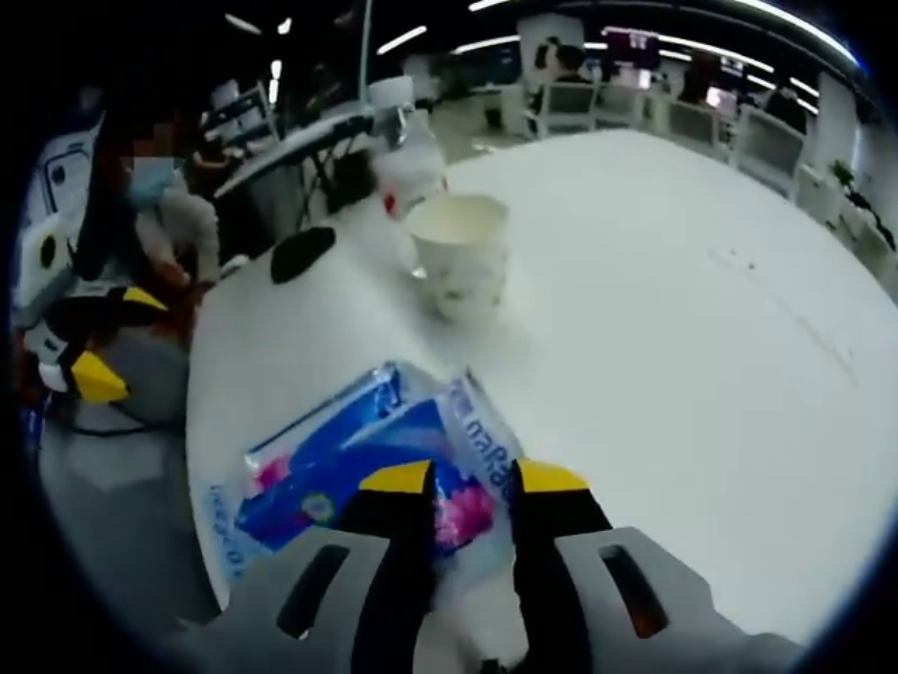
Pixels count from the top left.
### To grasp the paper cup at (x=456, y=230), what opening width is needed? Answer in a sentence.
A grasp on the paper cup at (x=456, y=230) requires a jaw opening of about 5.5 cm.

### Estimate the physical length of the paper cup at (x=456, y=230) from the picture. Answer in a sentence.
The physical length of the paper cup at (x=456, y=230) comes to roughly 9.2 cm.

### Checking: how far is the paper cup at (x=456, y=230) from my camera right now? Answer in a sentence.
From where the picture was taken, the paper cup at (x=456, y=230) is about 17.1 cm away.

